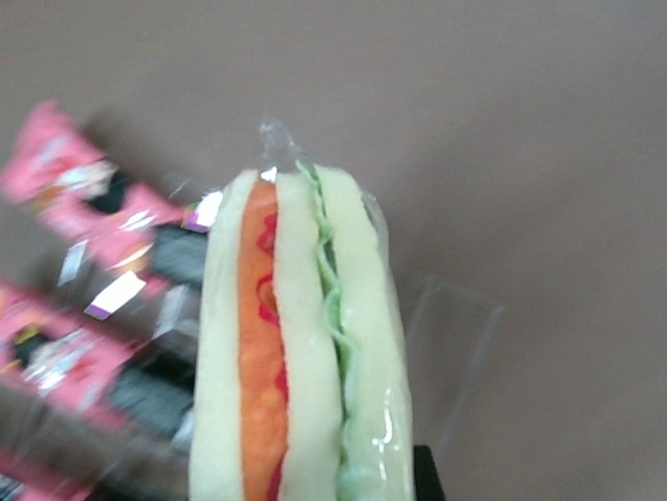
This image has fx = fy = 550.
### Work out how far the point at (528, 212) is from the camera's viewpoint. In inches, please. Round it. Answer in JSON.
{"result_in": 16}

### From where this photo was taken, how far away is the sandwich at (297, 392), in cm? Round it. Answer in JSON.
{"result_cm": 13}

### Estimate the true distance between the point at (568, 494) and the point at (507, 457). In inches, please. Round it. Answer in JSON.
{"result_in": 2}

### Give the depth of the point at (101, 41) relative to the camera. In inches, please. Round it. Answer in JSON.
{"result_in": 15}

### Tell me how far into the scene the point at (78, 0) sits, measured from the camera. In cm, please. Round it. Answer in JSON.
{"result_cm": 39}

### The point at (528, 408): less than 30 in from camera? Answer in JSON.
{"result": true}

